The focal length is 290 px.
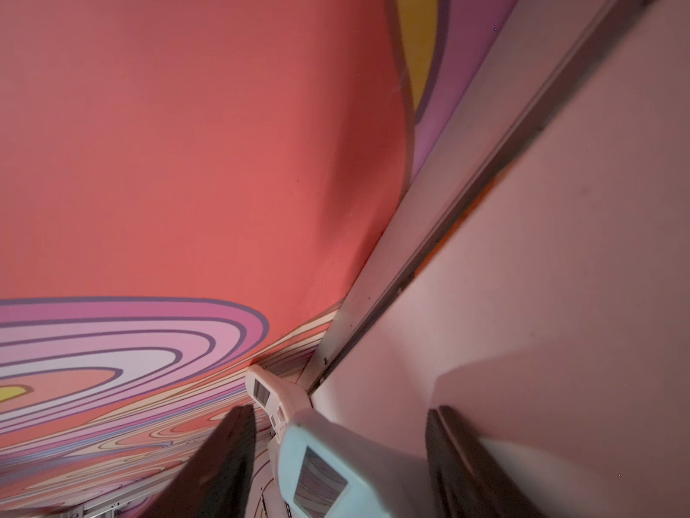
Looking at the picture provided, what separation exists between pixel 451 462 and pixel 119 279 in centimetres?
13.3

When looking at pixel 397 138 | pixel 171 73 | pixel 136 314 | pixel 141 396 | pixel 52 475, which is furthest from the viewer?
pixel 52 475

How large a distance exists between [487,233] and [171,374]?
258 mm

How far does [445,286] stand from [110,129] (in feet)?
0.32

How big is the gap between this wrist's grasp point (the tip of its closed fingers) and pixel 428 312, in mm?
43

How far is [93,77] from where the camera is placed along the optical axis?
6.1 cm

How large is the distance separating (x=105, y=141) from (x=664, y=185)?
11.4 cm

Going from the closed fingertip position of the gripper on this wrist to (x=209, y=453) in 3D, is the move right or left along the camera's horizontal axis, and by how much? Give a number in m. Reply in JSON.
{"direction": "left", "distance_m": 0.035}

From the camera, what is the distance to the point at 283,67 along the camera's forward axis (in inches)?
2.80

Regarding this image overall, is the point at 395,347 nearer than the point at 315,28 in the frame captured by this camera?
No

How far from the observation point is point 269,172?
0.317 feet

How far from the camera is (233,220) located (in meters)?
0.11

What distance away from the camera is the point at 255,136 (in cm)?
8.4

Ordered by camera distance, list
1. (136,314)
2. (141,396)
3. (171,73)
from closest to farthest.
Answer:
(171,73) < (136,314) < (141,396)

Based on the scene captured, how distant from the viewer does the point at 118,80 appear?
63 mm

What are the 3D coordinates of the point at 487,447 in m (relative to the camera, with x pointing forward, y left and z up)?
(0.083, -0.041, -0.051)

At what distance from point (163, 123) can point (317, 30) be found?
4.4 cm

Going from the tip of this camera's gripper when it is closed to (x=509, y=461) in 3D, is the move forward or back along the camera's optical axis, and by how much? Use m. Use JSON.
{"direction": "back", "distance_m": 0.018}

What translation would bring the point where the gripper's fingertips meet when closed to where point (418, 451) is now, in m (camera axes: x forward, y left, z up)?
(0.020, -0.028, -0.021)

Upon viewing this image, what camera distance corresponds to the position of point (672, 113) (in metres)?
0.04

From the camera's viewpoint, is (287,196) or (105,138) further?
(287,196)

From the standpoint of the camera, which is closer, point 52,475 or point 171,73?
point 171,73

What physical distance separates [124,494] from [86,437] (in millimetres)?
571

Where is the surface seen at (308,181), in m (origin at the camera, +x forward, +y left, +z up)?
(0.106, 0.014, 0.026)

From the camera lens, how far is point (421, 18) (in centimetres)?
7.3

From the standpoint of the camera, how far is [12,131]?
65 millimetres

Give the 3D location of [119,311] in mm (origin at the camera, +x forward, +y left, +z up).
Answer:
(138, 107, -23)
